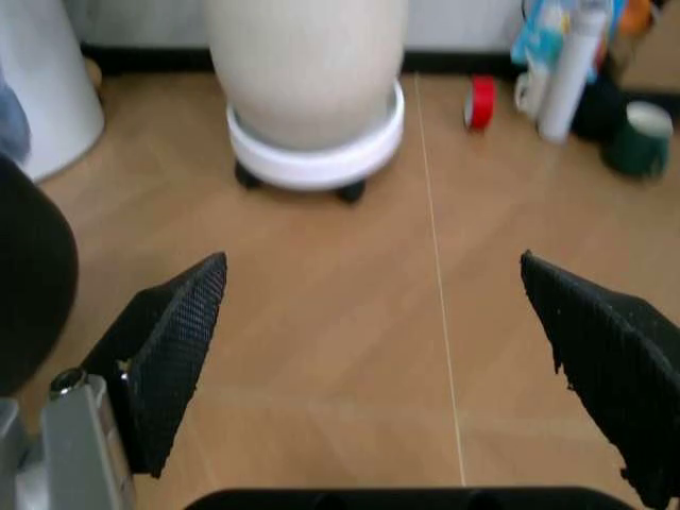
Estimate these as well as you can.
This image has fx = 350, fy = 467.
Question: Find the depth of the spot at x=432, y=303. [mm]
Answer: approx. 587 mm

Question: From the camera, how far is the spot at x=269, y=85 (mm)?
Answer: approx. 596 mm

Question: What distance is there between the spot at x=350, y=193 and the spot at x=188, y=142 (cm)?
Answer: approx. 49.6 cm

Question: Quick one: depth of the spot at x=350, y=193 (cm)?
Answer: approx. 72.9 cm

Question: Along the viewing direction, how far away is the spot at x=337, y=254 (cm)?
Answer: approx. 66.3 cm

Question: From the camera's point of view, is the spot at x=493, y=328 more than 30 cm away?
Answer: yes

